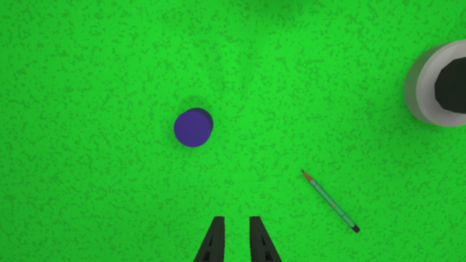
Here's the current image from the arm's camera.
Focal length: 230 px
Determine the left-right offset of the pencil at [331, 202] from the fingertips.

Right 0.115 meters.

What lateral and vertical jog brings the TCP onto the line toward the cylinder at [194, 127]?

Left 0.043 meters; up 0.032 meters.

how far ahead along the gripper direction is the cylinder at [194, 127]

About 0.118 meters.

How far is the pencil at [331, 202] beyond where the jaws currently end, along the gripper axis?

About 0.147 meters.

Is the surface at [271, 162] leftwards compared to the claw?

No.

